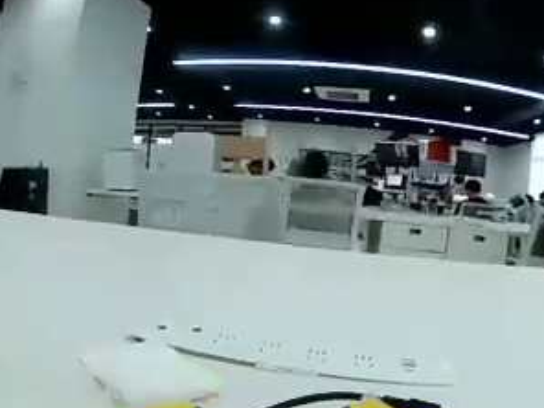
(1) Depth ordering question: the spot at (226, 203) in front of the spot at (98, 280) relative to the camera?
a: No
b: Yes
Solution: a
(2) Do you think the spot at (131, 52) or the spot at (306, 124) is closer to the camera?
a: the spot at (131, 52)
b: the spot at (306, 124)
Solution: a
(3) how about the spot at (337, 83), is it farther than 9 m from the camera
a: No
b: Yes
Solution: a
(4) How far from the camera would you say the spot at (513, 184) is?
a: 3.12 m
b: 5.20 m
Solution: b
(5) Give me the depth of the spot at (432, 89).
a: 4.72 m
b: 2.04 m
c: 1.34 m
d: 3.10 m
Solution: a
